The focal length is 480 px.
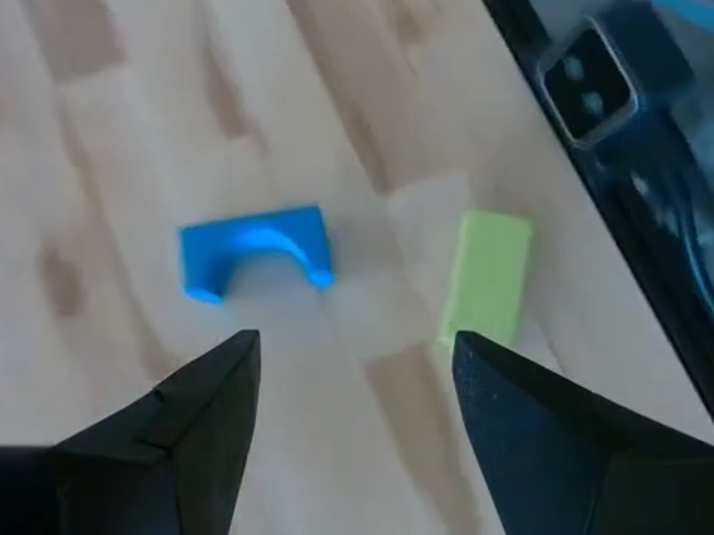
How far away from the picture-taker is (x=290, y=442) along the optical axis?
20.7cm

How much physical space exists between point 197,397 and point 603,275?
0.681ft

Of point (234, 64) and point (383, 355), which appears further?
point (234, 64)

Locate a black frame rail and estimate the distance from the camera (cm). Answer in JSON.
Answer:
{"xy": [616, 193], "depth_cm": 23.4}

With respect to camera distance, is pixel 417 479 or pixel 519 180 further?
pixel 519 180

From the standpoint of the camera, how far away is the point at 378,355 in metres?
0.216

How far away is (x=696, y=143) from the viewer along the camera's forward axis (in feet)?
0.707

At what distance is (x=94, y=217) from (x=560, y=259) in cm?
22.2

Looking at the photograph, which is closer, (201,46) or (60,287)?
(60,287)

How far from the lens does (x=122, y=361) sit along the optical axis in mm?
212

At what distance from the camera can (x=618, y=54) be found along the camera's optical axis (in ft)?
0.637

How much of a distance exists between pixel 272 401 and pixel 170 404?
0.489ft

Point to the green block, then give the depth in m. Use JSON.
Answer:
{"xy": [484, 275], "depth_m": 0.213}

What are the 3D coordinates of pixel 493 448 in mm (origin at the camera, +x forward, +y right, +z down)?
(91, 25, 33)

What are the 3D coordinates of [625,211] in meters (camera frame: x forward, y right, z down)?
(0.233, 0.124, -0.026)

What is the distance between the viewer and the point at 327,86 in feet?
0.795

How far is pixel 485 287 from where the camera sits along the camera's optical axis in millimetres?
213

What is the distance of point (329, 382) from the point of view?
0.699 feet

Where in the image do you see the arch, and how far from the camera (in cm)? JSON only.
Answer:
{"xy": [258, 229], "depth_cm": 19.7}

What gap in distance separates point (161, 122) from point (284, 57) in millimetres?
71
